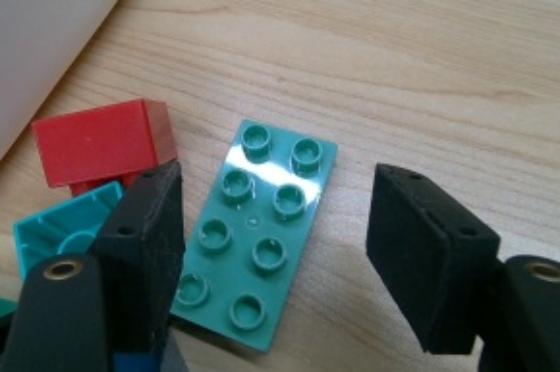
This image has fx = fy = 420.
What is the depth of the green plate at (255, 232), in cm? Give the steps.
True span ≈ 6.3 cm
Edges: (216, 332), (286, 129)
Span in pixels = √((286 − 216)² + (332 − 129)²) = 215 px
Depth = focal length × true span ÷ span in pixels = 420 × 6.3 ÷ 215 = 12.3 cm
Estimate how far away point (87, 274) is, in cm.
6.6
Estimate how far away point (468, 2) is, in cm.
15.4
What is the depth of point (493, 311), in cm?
6.8
